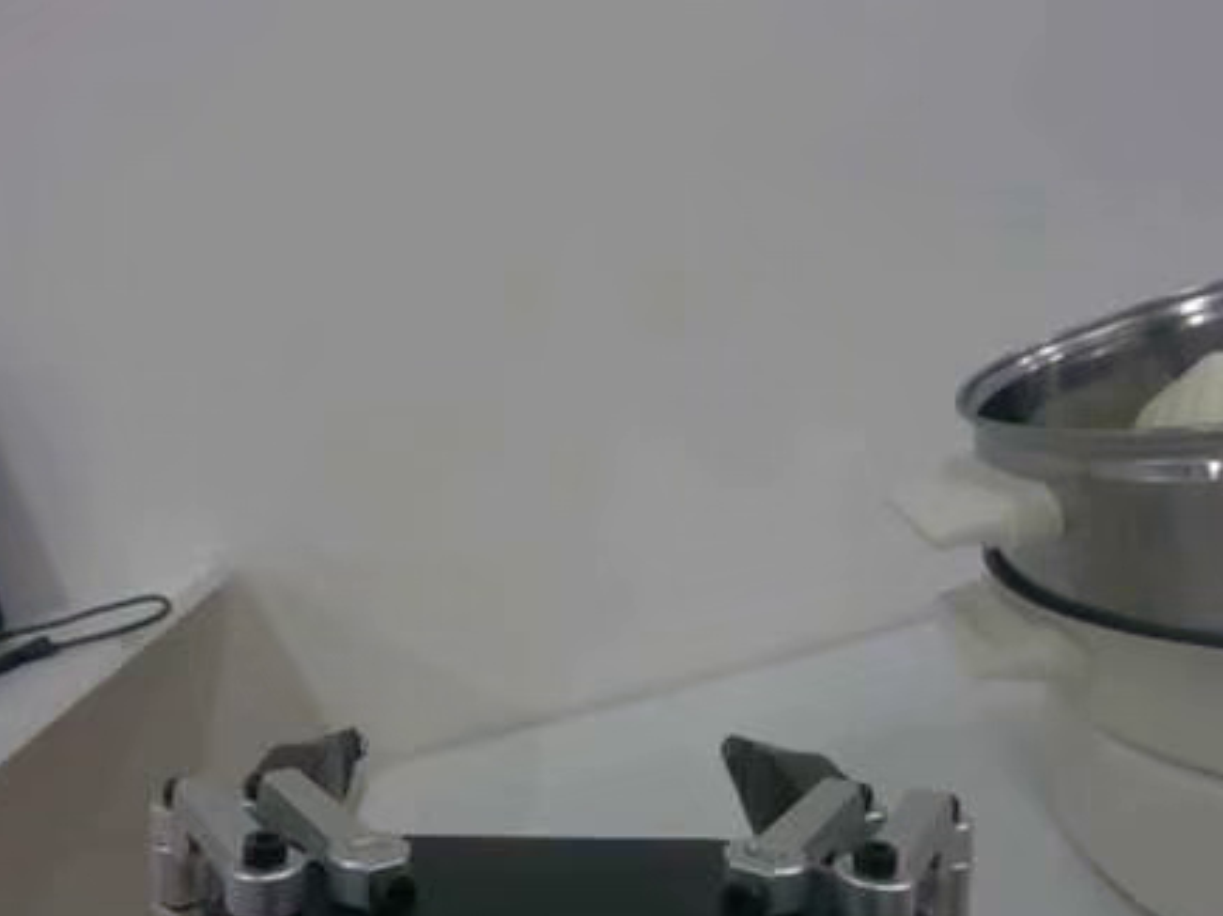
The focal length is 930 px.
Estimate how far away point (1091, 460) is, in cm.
31.2
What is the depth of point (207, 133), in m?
0.697
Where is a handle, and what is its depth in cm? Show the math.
Pixel: (970, 505)
Edges: (891, 503), (1058, 503)
Span in pixels = 1058 - 891 = 167 px
Actual span ≈ 6.6 cm
Depth = focal length * actual span / span in pixels = 930 * 6.6 / 167 = 36.8 cm
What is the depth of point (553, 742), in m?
0.715
